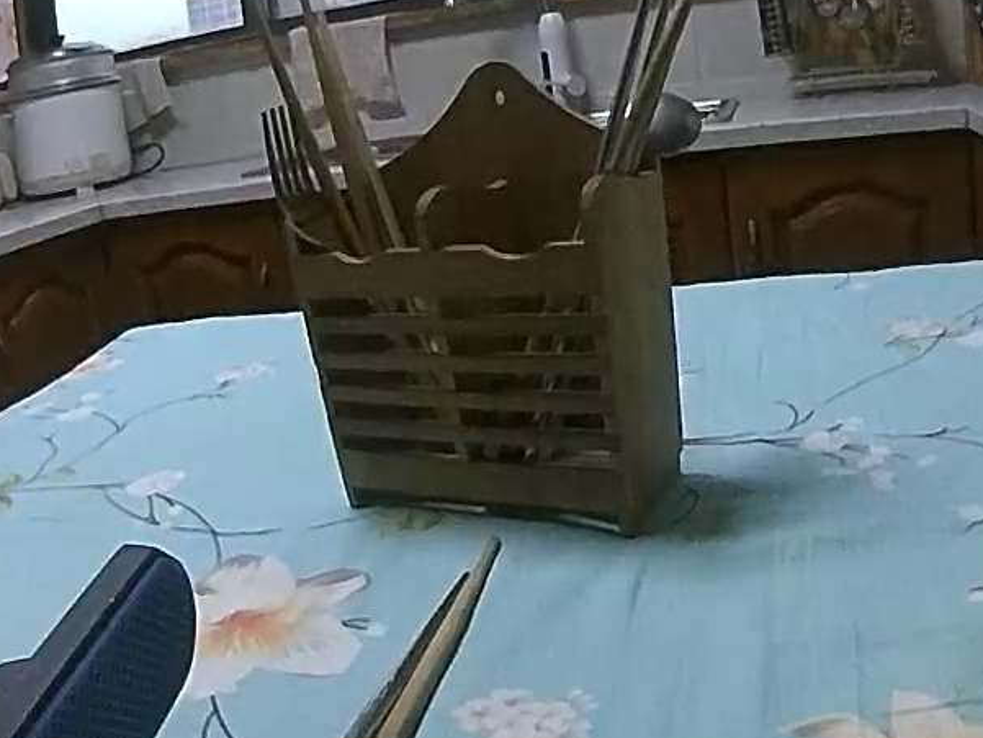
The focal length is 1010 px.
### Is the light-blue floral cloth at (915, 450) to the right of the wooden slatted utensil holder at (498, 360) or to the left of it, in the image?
right

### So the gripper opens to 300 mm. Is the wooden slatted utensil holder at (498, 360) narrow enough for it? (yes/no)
Yes

